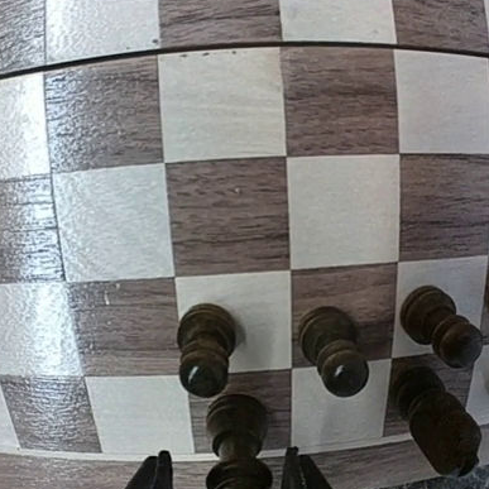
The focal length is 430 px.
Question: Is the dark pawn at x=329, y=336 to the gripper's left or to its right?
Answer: Right.

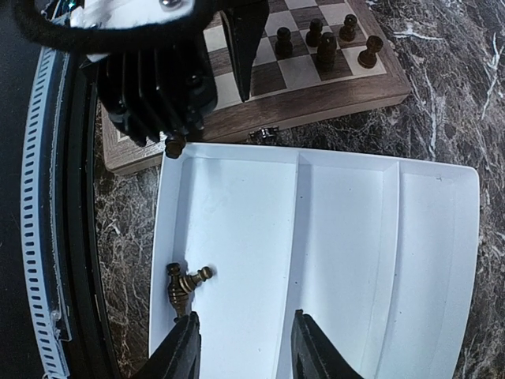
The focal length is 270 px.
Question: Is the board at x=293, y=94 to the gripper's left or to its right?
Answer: Right.

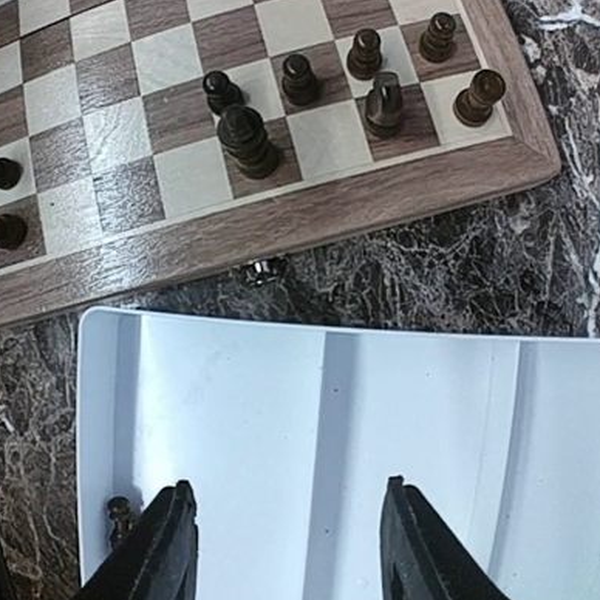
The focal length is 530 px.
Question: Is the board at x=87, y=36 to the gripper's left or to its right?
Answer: Left.

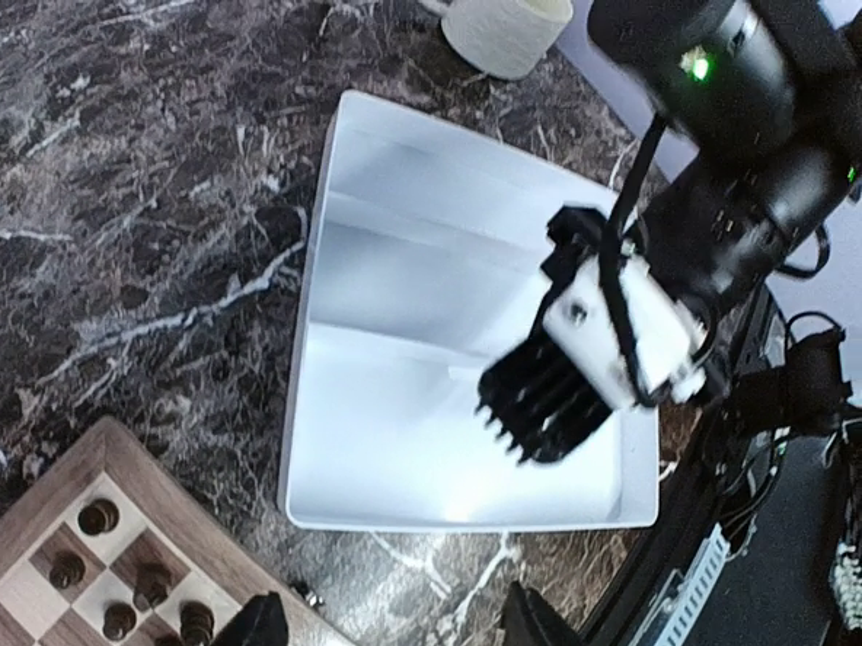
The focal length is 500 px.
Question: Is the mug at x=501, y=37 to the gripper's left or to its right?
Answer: Right.

